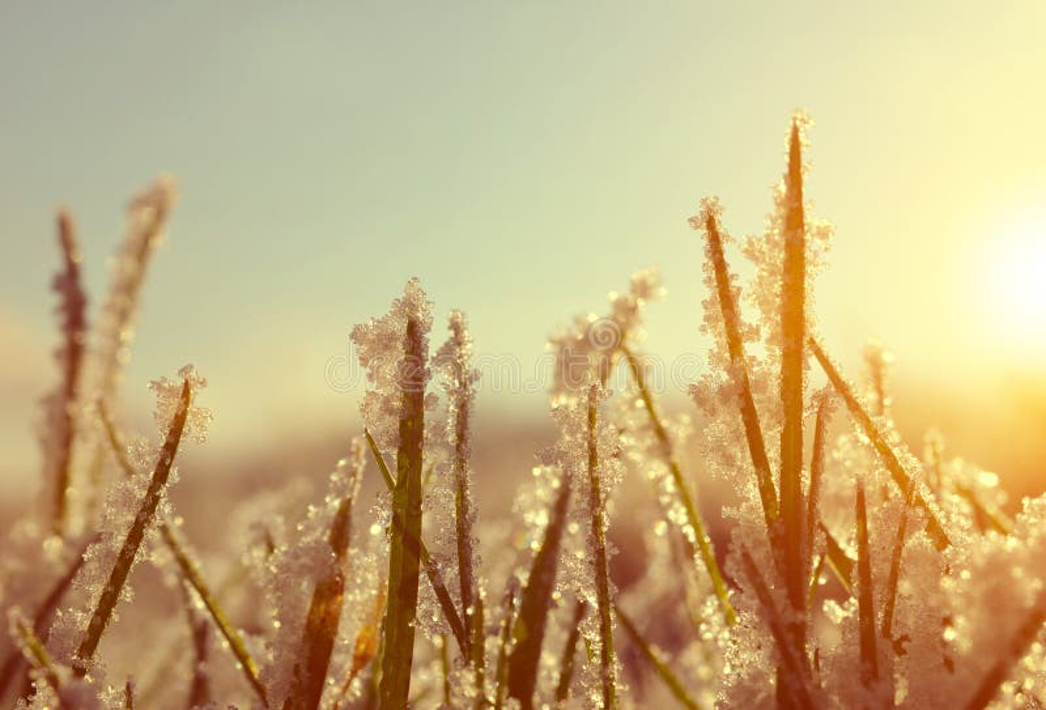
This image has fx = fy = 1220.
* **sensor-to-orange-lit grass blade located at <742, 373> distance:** 12.2 cm
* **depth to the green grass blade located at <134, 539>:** 12.2 cm
